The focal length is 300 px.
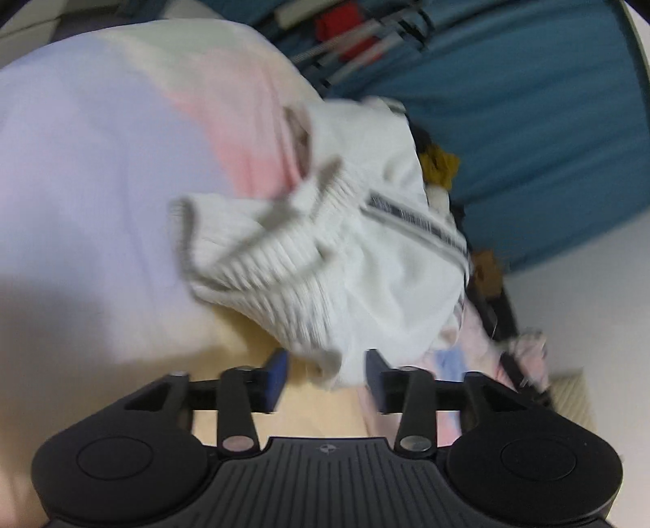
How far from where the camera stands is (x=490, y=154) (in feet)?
4.98

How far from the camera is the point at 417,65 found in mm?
1213

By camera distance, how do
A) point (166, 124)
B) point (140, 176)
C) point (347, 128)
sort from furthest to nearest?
1. point (347, 128)
2. point (166, 124)
3. point (140, 176)

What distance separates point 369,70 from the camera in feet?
4.17

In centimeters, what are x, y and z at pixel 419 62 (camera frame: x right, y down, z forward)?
(44.9, -111.9, 119.8)

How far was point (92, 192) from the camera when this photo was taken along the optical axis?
13.2cm

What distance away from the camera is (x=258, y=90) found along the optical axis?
1.159 ft

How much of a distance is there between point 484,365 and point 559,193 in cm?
151.4

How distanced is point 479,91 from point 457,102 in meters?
0.15

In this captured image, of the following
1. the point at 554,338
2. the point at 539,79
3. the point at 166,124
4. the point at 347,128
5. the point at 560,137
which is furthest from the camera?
the point at 554,338

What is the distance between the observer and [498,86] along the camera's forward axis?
3.936ft

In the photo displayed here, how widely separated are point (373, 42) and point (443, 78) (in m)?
0.43

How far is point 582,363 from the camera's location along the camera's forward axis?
1.35m

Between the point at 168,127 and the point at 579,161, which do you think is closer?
the point at 168,127

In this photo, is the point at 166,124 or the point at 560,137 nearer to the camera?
the point at 166,124

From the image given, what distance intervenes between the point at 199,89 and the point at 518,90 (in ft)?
5.66

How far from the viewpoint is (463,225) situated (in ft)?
6.27

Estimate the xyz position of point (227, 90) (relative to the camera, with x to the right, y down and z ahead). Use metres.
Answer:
(-0.124, -0.231, 0.296)

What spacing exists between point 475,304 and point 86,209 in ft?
4.98

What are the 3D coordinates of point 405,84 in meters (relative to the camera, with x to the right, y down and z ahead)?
(0.386, -1.031, 1.304)

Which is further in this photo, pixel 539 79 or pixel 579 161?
pixel 579 161

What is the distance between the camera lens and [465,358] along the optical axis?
0.76 m

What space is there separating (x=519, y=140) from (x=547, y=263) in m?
1.07
